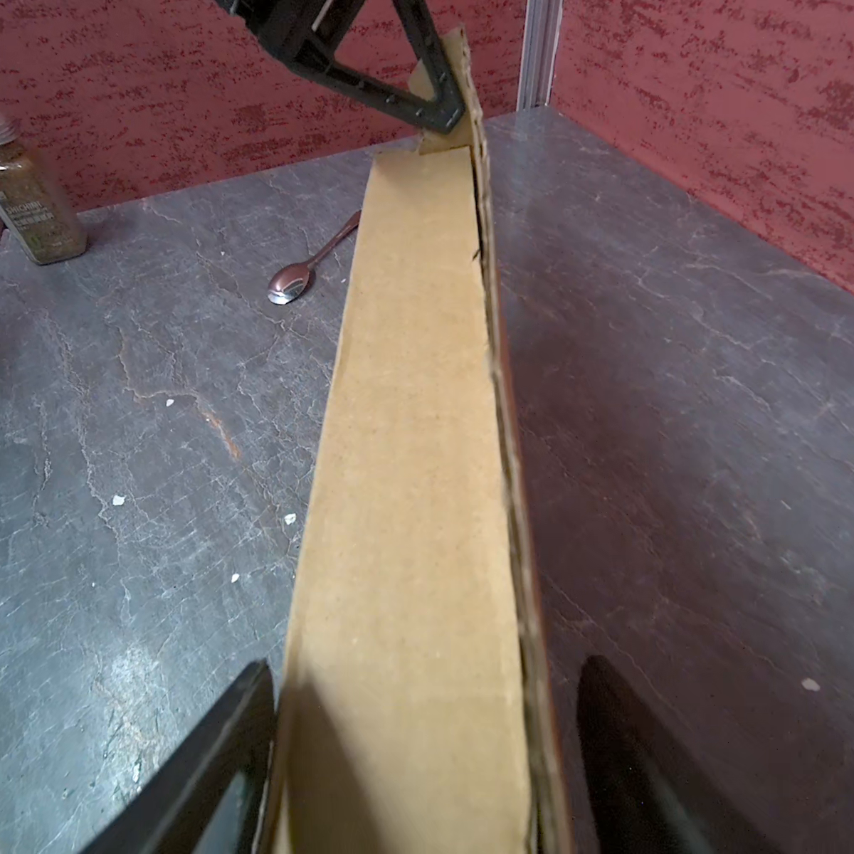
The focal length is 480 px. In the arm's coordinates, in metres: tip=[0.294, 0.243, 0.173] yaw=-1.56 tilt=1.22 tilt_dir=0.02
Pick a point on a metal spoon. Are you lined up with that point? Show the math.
Metal spoon: pixel (292, 280)
Spot straight below the gripper: (421, 693)
Gap right in the image ≈ -0.123 m
Gap up in the image ≈ 0.363 m
Image right, in the arm's axes = (cos(yaw), sin(yaw)) = (cos(-1.56), sin(-1.56)) = (0.011, -1.000)
Image up, in the arm's axes = (-sin(yaw), cos(yaw)) = (1.000, 0.011)
Move = gap right · image right + gap up · image up = -0.123 · (0.011, -1.000) + 0.363 · (1.000, 0.011) = (0.362, 0.127) m
Target = tip + move = (0.294, 0.243) + (0.362, 0.127) = (0.656, 0.370) m
Length of the move = √(0.362² + 0.127²) = 0.384 m
Lined up (within 0.02 m)? 0.384 ≥ 0.02, so no
